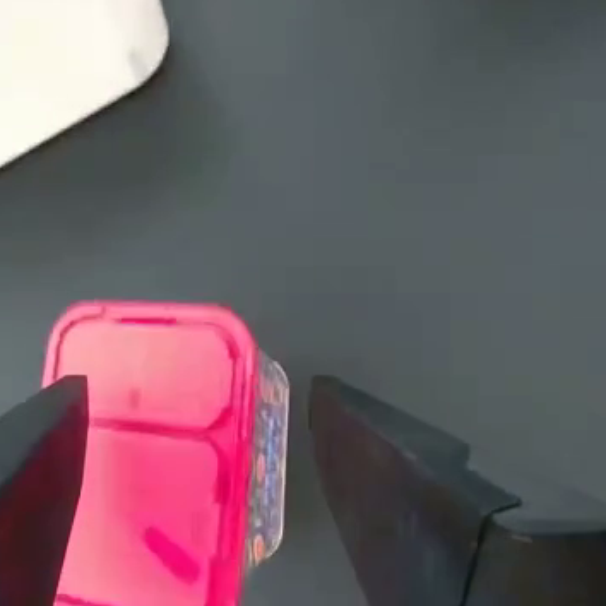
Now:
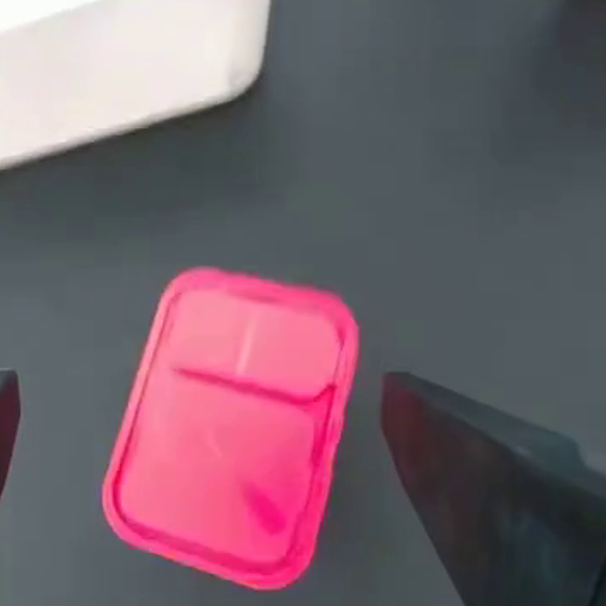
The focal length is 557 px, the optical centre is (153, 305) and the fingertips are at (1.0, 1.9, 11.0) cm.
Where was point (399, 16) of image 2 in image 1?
out of view
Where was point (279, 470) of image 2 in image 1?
[185, 513]
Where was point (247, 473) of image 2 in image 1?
[158, 520]
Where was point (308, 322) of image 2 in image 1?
[198, 341]
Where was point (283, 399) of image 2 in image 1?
[180, 432]
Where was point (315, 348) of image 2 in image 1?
[209, 368]
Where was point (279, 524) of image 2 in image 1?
[194, 572]
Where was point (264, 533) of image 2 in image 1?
[181, 584]
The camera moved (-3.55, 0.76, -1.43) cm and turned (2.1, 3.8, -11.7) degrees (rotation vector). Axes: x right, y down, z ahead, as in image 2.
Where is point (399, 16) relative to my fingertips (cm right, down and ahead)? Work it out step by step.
In image 1: out of view, so can't triangulate
Depth by eye ≈ 24.0 cm
Right of the camera ≈ 10.7 cm
Down from the camera ≈ -12.6 cm
Offset = (right, down, depth) − fingertips = (10.7, -12.6, 24.0) − (1.0, 1.9, 11.0) = (9.7, -14.5, 13.0) cm
Is that point where the fingertips would close? no
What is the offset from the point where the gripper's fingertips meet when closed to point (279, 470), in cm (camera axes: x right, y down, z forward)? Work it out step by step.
In image 1: (185, 513)
Lens distortion: small
Corrected for the turn = (185, 513) rotated by (-2.1, -3.8, 11.7) degrees = (103, 535)
Shift in x = 103 − 279 = -176 px
Pixels from centre = 103 − 153 = -50 px
Depth = (focal length × move right − pixels from centre × move ahead) / shift = (557 × (-3.55) − (-50) × (-1.43)) / (-176) = (-1977.35 − 71.5) / (-176) = -2048.85 / (-176) = 11.6 cm
Right of the camera = (x − centre x) × depth / focal length = (279 − 153) × 11.6 / 557 = 2.6 cm
Down from the camera = (y − centre y) × depth / focal length = (470 − 305) × 11.6 / 557 = 3.4 cm
Offset = (right, down, depth) − fingertips = (2.6, 3.4, 11.6) − (1.0, 1.9, 11.0) = (1.6, 1.5, 0.6) cm
Is that point where the fingertips would close? maybe
